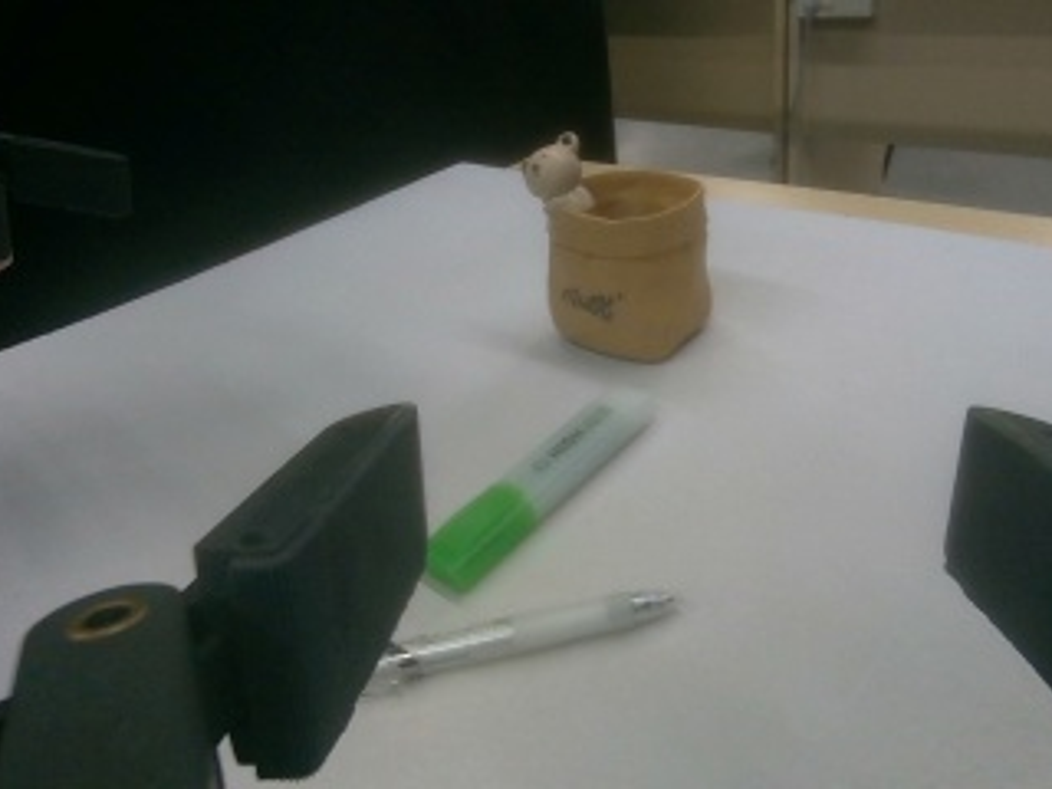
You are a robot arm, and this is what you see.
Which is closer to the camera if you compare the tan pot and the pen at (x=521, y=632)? The pen is nearer the lens.
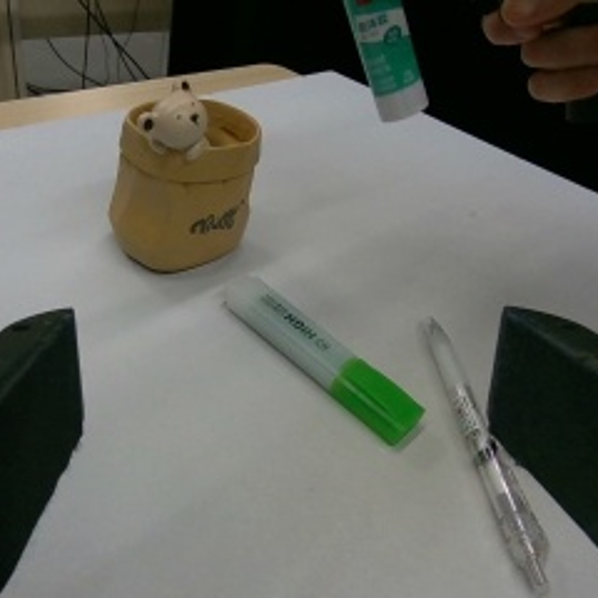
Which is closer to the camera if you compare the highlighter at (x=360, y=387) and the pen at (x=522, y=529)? The pen is nearer the lens.
